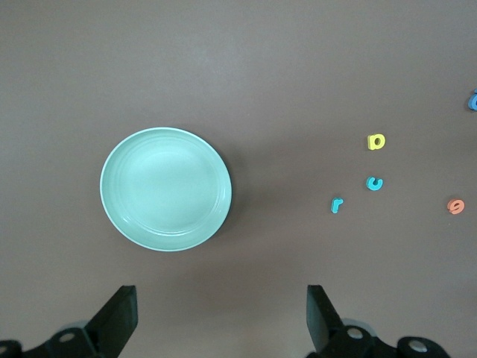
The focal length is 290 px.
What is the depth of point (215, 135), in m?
0.45
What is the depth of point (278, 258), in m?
0.51
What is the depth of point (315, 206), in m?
0.49
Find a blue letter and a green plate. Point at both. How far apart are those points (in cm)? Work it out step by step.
Blue letter: pixel (373, 183), depth: about 48.2 cm
Green plate: pixel (166, 186), depth: about 45.8 cm
Gap across the image: about 34.0 cm
Depth gap = 48.2 - 45.8 = 2.4 cm
Distance = sqrt(gap across the image^2 + depth gap^2) = sqrt(34.0^2 + 2.4^2) = 34.1 cm
